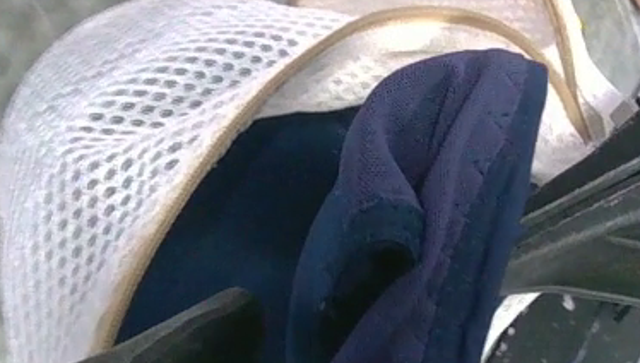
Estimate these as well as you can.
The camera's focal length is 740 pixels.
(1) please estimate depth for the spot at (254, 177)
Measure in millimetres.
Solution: 191 millimetres or so.
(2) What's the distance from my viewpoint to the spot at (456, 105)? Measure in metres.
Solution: The camera is 0.130 metres from the spot at (456, 105).
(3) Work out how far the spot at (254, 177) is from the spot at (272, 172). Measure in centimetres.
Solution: Somewhere around 0.5 centimetres.
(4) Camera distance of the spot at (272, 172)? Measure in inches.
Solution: 7.5 inches, roughly.
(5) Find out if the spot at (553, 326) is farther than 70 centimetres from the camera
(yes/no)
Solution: no
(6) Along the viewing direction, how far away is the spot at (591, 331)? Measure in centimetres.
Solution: Estimated at 46.1 centimetres.
